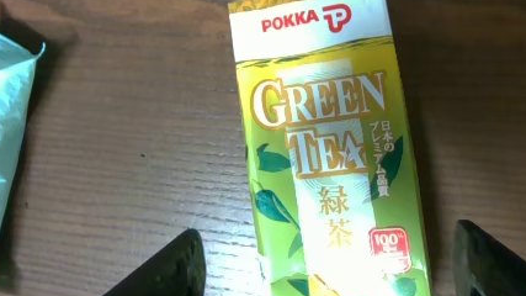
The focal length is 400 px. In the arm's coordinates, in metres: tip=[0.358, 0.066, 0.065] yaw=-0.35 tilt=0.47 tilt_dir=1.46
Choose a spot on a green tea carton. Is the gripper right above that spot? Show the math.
Green tea carton: pixel (330, 158)
Spot straight below the gripper: (333, 223)
Error right in the image ≈ -0.001 m
Error up in the image ≈ 0.021 m
Image right, in the arm's axes = (cos(yaw), sin(yaw)) = (cos(-0.35), sin(-0.35)) = (0.939, -0.343)
Image up, in the arm's axes = (-sin(yaw), cos(yaw)) = (0.343, 0.939)
Move = error right × image right + error up × image up = -0.001 × (0.939, -0.343) + 0.021 × (0.343, 0.939) = (0.006, 0.020) m
Target = tip + move = (0.358, 0.066) + (0.006, 0.020) = (0.364, 0.086) m
Distance to move = √(0.006² + 0.020²) = 0.021 m
Lined up (within 0.02 m)? 0.021 ≥ 0.02, so no
